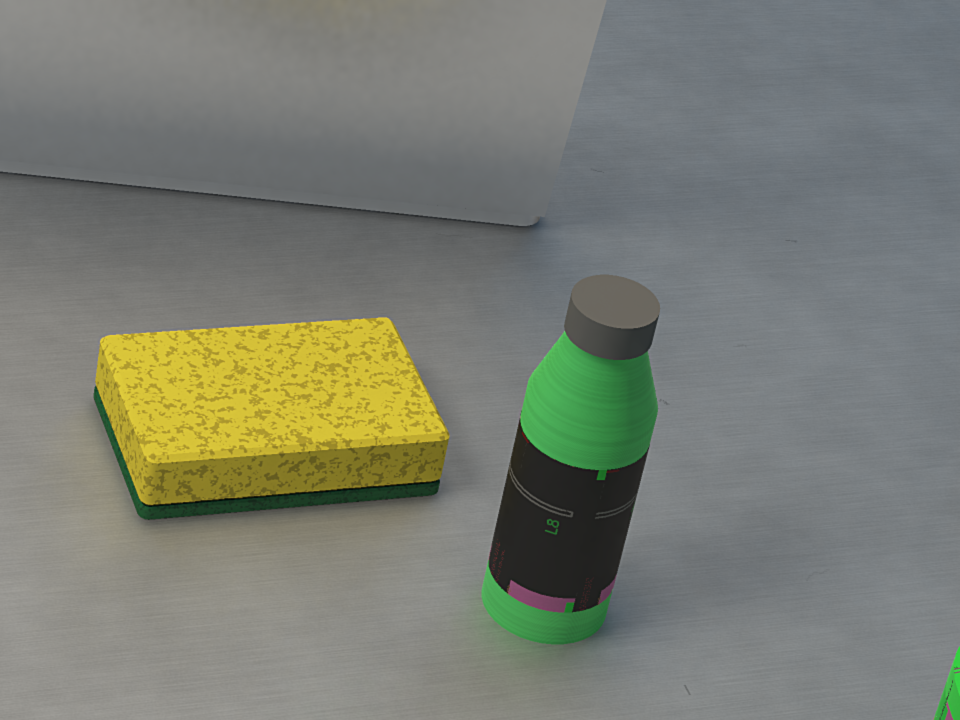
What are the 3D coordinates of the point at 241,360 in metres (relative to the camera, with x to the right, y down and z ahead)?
(-0.087, 0.000, 1.183)

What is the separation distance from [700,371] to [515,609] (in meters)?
0.187

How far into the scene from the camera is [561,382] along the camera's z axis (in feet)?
3.529

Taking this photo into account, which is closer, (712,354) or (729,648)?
(729,648)

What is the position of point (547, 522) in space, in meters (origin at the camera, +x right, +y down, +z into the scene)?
(0.023, 0.055, 1.099)

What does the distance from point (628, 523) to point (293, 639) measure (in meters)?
0.122

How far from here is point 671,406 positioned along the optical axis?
1254mm

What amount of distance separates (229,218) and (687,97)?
24.4 centimetres

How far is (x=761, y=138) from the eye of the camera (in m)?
1.425

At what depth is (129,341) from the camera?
118.1 centimetres

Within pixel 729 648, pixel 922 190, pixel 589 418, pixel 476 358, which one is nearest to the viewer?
pixel 589 418

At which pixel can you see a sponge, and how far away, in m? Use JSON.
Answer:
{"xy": [268, 417], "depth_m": 1.159}

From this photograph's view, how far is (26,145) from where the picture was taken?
1.291m

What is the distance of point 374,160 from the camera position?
1303 mm

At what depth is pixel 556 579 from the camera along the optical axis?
111.2 cm

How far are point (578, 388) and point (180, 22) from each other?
26.4 centimetres

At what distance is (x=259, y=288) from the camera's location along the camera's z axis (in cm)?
127.0

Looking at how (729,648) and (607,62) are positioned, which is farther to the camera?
(607,62)
